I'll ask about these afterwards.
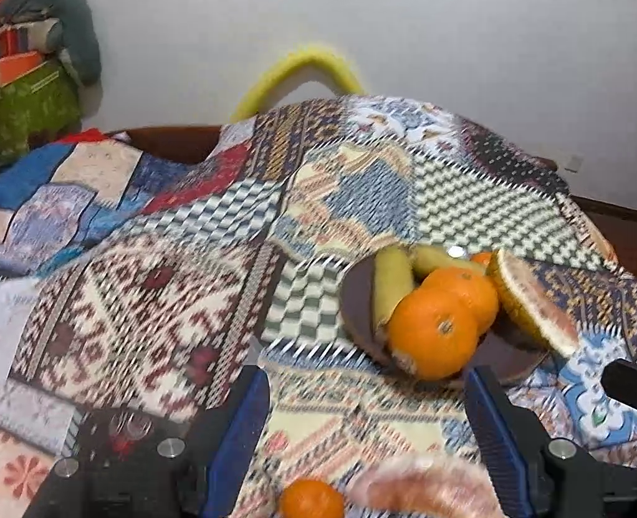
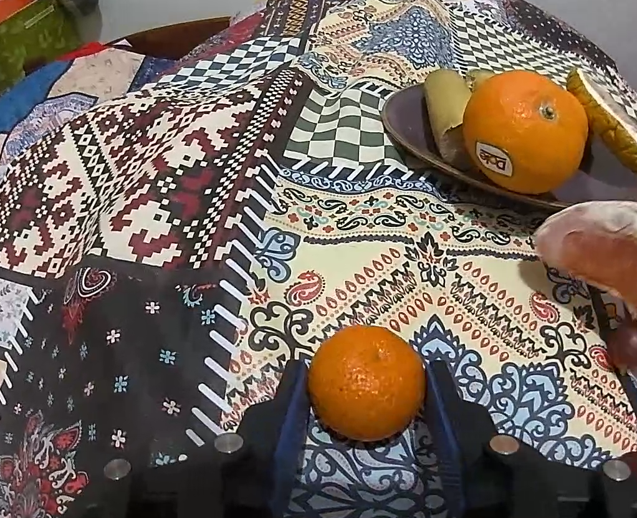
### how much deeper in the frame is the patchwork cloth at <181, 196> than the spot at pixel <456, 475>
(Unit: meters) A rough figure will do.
Depth difference is 0.11 meters.

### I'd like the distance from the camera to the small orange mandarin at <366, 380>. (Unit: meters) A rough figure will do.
The camera is 0.10 meters from the small orange mandarin at <366, 380>.

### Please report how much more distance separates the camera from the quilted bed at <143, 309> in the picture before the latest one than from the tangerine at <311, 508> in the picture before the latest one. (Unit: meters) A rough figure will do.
Estimated 0.13 meters.

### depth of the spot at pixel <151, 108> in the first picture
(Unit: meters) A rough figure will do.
Its depth is about 1.39 meters.

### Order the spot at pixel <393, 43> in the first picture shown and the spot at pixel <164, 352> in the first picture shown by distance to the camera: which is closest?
The spot at pixel <164, 352> in the first picture shown is the nearer one.

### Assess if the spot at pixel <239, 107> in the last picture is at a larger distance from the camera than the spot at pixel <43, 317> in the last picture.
Yes.

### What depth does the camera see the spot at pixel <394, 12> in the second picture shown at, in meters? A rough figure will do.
Somewhere near 0.37 meters.

